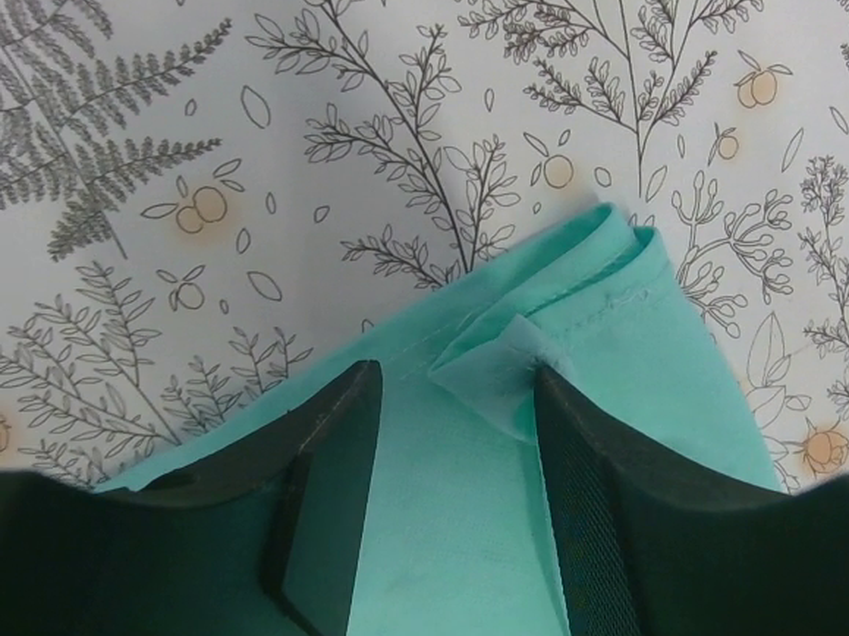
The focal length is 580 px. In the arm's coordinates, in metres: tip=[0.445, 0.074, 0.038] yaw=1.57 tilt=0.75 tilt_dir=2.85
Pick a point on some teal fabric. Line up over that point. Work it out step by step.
Teal fabric: at (458, 570)
Spot straight below the gripper: (440, 365)
Error right in the picture ≈ 0.007 m
Error up in the picture ≈ -0.068 m
Picture right, in the arm's axes = (cos(yaw), sin(yaw)) = (cos(1.57), sin(1.57)) = (0.001, 1.000)
Picture up, in the arm's axes = (-sin(yaw), cos(yaw)) = (-1.000, 0.001)
Move = error right * picture right + error up * picture up = 0.007 * (0.001, 1.000) + (-0.068) * (-1.000, 0.001) = (0.068, 0.007) m
Goal = tip + move = (0.445, 0.074) + (0.068, 0.007) = (0.513, 0.081) m
Distance to move = sqrt(0.068^2 + 0.007^2) = 0.068 m
Already lined up (within 0.02 m)? 0.068 >= 0.02, so no
